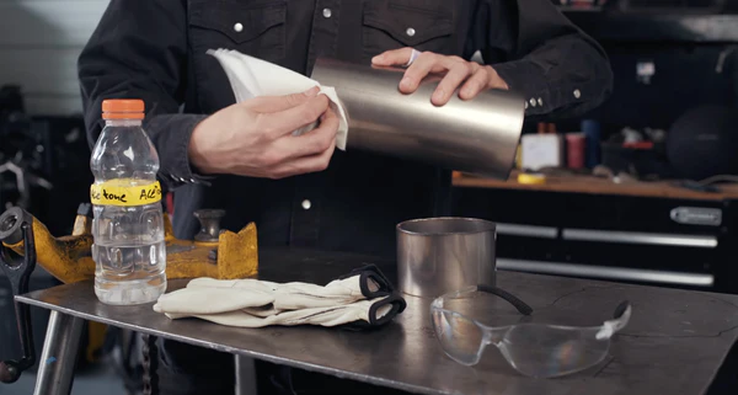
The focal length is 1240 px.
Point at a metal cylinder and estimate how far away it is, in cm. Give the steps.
Location: (424, 122)
Edge pixels: (311, 75), (515, 147)
Apparent span = sqrt((515 - 311)**2 + (147 - 75)**2) = 216 px
Real span ~ 22.3 cm
Depth = focal length * real span / apparent span = 1240 * 22.3 / 216 = 128.0 cm
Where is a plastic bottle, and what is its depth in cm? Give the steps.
Location: (127, 208)
Edge pixels: (122, 100), (132, 304)
Apparent span = sqrt((132 - 122)**2 + (304 - 100)**2) = 204 px
Real span ~ 20.4 cm
Depth = focal length * real span / apparent span = 1240 * 20.4 / 204 = 124.0 cm
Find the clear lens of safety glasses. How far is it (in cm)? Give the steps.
Location: (519, 337)
Edge pixels: (433, 320), (608, 350)
Apparent span = sqrt((608 - 433)**2 + (350 - 320)**2) = 178 px
Real span ~ 14.2 cm
Depth = focal length * real span / apparent span = 1240 * 14.2 / 178 = 98.9 cm
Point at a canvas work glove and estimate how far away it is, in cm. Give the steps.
Location: (287, 302)
Edge pixels: (154, 307), (402, 299)
Apparent span = sqrt((402 - 154)**2 + (307 - 299)**2) = 248 px
Real span ~ 22.6 cm
Depth = focal length * real span / apparent span = 1240 * 22.6 / 248 = 113.0 cm
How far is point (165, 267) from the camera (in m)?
1.249
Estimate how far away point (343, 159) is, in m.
1.485
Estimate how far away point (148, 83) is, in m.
1.435
